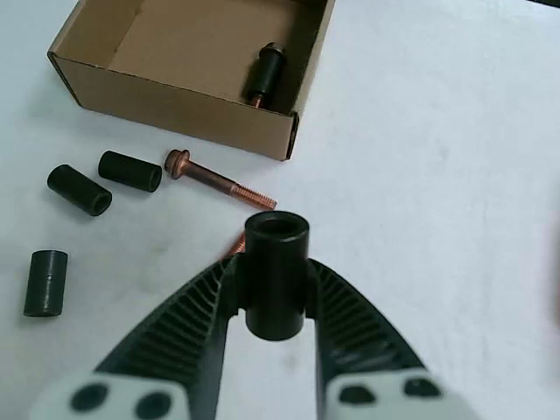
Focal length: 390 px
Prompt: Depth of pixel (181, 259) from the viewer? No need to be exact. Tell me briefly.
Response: The estimated depth of pixel (181, 259) from the camera is 9 in.

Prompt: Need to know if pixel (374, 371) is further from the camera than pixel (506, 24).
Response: No.

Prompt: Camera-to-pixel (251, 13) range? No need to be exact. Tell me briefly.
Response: In this image, the depth of pixel (251, 13) is roughly 12 in.

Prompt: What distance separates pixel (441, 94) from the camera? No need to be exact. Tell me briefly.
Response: Relative to the camera, pixel (441, 94) sits at a depth of 12 in.

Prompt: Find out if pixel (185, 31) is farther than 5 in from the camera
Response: Yes.

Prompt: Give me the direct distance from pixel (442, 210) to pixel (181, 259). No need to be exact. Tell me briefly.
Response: The segment joining pixel (442, 210) and pixel (181, 259) has a length of 7 in.

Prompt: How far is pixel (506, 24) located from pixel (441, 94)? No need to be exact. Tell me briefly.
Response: The distance of pixel (506, 24) from pixel (441, 94) is about 4 in.

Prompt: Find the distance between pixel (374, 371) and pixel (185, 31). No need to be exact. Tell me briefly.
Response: Straight-line distance, pixel (374, 371) to pixel (185, 31): 12 in.

